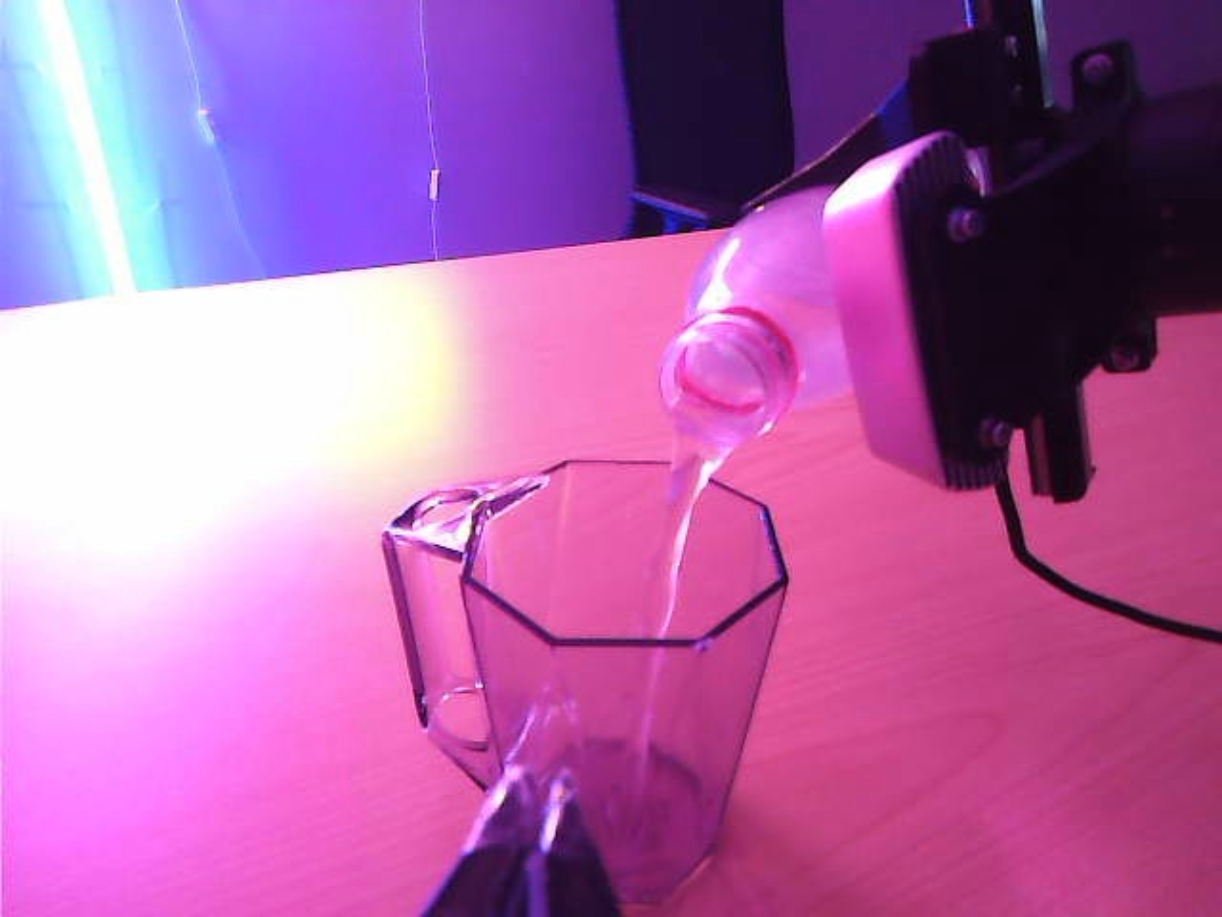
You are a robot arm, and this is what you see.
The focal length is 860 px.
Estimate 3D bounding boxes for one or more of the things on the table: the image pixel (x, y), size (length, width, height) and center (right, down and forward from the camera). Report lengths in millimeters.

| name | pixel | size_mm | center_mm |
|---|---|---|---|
| clear plastic pitcher | [524, 604] | [94, 75, 106] | [-4, 63, 246] |

